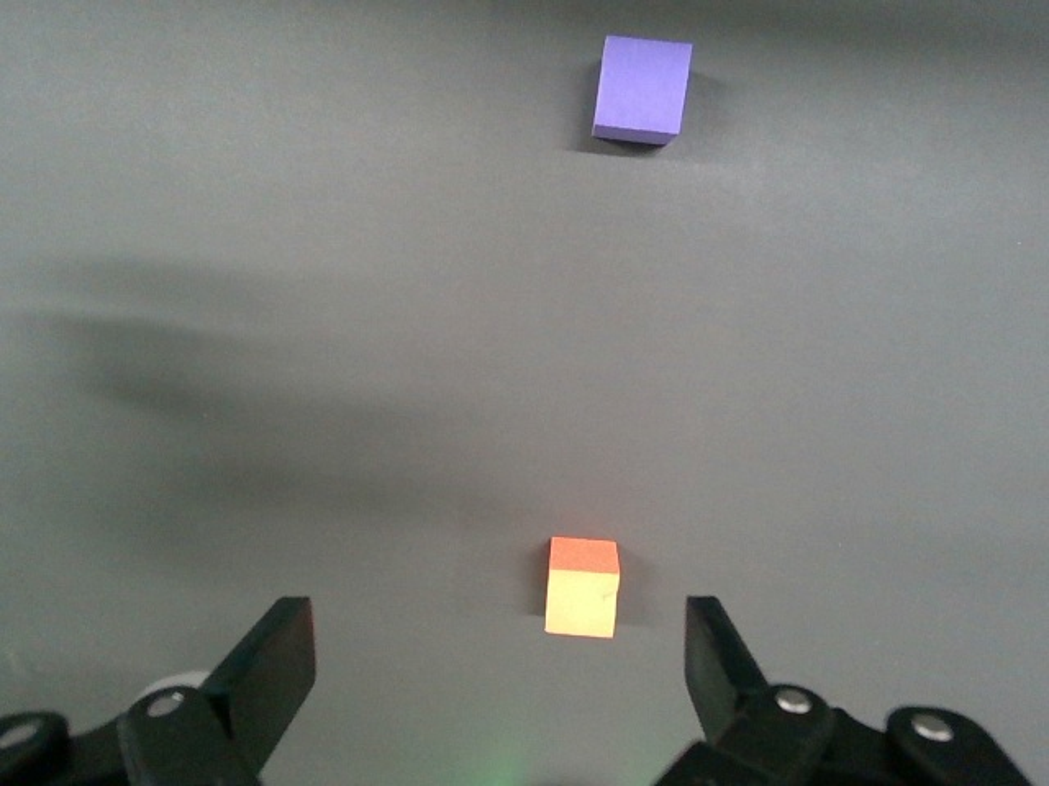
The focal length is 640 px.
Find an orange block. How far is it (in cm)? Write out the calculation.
Position in the image: (581, 587)
Edges: (579, 636), (586, 538)
Span in the image = sqrt((586 - 579)^2 + (636 - 538)^2) = 98 px
Actual span ≈ 8.6 cm
Distance from the camera = focal length * actual span / span in the image = 640 * 8.6 / 98 = 56.2 cm
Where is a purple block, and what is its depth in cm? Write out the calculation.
Position in the image: (641, 89)
Edges: (597, 85), (686, 96)
Span in the image = sqrt((686 - 597)^2 + (96 - 85)^2) = 90 px
Actual span ≈ 6.5 cm
Distance from the camera = focal length * actual span / span in the image = 640 * 6.5 / 90 = 46.2 cm
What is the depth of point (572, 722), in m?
0.644
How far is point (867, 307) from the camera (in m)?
0.530
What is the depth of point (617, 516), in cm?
58.8
